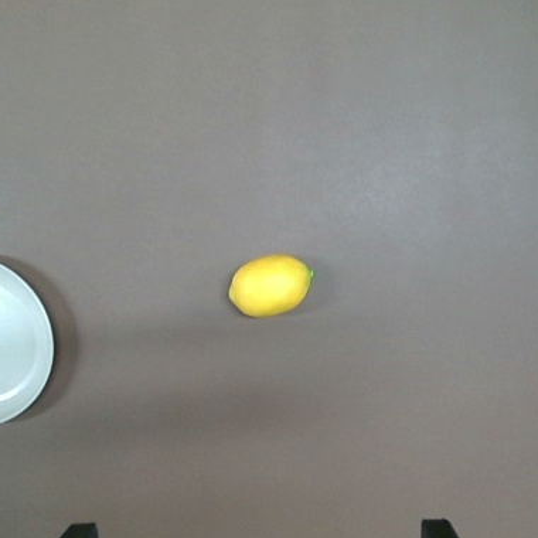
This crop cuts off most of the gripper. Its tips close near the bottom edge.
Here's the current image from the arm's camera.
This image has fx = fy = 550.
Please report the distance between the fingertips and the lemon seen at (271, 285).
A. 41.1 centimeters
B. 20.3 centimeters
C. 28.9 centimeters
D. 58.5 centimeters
A
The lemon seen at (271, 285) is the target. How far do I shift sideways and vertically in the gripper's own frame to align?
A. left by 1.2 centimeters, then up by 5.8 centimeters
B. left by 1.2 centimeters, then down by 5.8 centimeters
A
